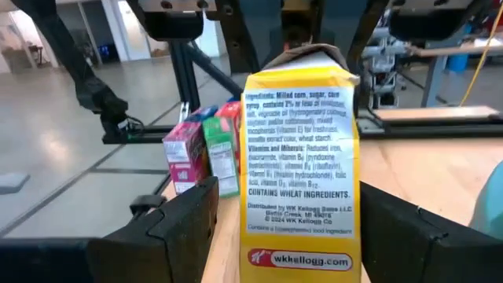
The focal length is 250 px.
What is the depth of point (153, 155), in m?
2.309
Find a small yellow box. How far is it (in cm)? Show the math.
Location: (301, 247)
Edges: (240, 163), (357, 163)
Span in pixels = 357 − 240 = 117 px
True span ≈ 3.8 cm
Distance = focal length × true span / span in pixels = 250 × 3.8 / 117 = 8.1 cm
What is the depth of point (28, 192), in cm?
193.2
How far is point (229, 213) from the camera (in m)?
0.404
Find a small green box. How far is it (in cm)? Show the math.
Location: (217, 126)
Edges: (217, 117), (230, 195)
Span in pixels = √((230 − 217)² + (195 − 117)²) = 79 px
True span ≈ 13.5 cm
Distance = focal length × true span / span in pixels = 250 × 13.5 / 79 = 42.7 cm
